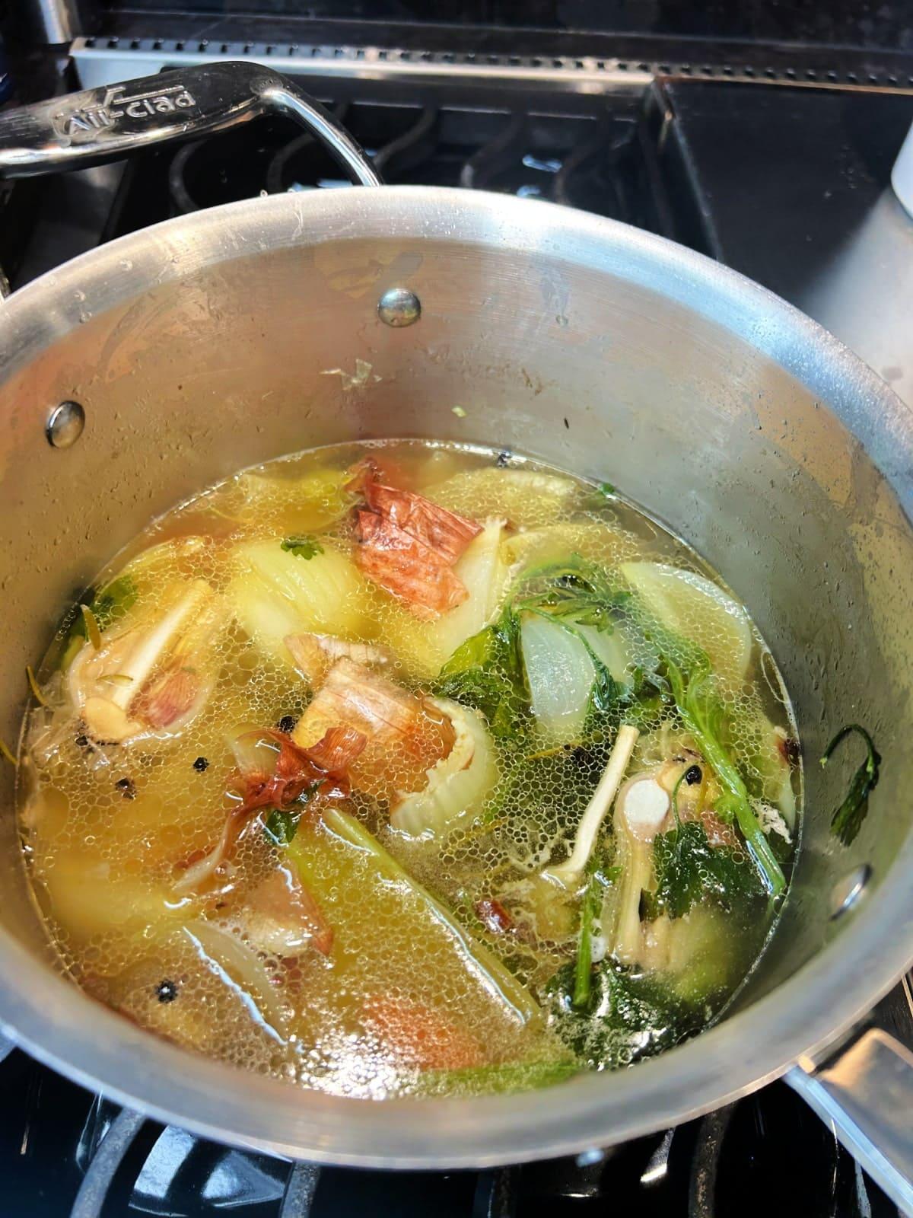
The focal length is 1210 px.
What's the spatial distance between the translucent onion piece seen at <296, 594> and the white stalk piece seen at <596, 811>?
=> 11.0cm
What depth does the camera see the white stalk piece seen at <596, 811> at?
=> 31.3cm
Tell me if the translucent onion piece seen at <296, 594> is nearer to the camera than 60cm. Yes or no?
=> yes
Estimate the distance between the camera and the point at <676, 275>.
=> 32.0cm
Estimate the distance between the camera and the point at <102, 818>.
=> 31.1cm
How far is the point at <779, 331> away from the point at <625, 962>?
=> 16.3cm
